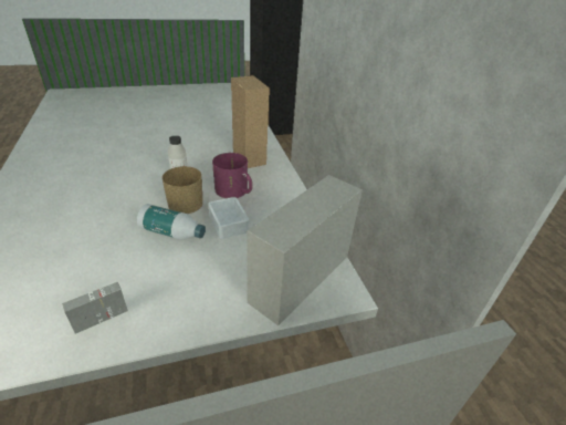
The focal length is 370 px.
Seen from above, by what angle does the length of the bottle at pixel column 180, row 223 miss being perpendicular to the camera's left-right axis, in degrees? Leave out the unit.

74

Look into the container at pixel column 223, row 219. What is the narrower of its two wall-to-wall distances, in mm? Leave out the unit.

62

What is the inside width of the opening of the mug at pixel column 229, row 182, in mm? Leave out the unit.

88

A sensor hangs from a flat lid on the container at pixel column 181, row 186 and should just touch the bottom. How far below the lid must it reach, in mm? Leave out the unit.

81

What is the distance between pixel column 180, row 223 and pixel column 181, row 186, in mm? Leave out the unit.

102

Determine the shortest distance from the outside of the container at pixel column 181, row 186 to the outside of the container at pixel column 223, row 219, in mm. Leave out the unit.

33

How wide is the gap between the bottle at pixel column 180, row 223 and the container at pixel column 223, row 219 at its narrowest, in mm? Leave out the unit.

27

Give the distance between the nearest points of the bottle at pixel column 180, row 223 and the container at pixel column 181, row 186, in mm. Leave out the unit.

37

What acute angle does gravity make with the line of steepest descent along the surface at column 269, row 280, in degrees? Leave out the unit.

0

